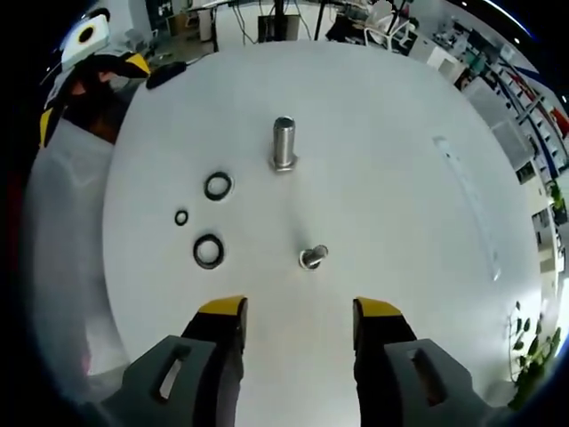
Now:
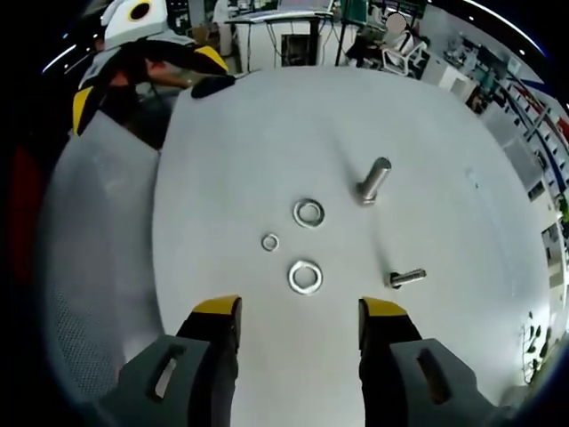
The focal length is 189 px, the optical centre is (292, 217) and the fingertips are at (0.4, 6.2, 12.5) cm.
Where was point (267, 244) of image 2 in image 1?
[179, 220]
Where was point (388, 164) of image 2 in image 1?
[288, 122]
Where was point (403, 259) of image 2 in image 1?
[322, 234]
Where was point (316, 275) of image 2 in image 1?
[220, 249]
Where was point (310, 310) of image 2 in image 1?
[216, 285]
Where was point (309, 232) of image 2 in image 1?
[216, 205]
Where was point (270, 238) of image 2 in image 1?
[182, 214]
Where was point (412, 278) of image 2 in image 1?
[319, 256]
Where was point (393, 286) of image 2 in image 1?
[308, 266]
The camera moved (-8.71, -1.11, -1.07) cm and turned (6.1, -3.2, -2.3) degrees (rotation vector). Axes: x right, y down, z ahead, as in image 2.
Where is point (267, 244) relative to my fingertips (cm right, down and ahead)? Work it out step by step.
Same point in image 1: (179, 220)
Lens distortion: too large to triangulate
Depth ≈ 19.7 cm
Right of the camera = (x - centre x) · depth / focal length = (267 - 292) · 19.7 / 189 = -2.6 cm
Down from the camera = (y - centre y) · depth / focal length = (244 - 217) · 19.7 / 189 = 2.8 cm
From the fingertips = (right, down, depth) - fingertips = (-2.6, 2.8, 19.7) - (0.4, 6.2, 12.5) = (-3.0, -3.4, 7.2) cm
Would closing now pinch that exact spot? no
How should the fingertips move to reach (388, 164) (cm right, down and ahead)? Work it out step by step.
Same point in image 1: (288, 122)
Lens distortion: too large to triangulate
Depth ≈ 16.5 cm
Right of the camera ≈ 9.5 cm
Down from the camera ≈ -5.3 cm
From the fingertips = (right, down, depth) - fingertips = (9.5, -5.3, 16.5) - (0.4, 6.2, 12.5) = (9.1, -11.5, 4.0) cm
Would closing now pinch that exact spot? no
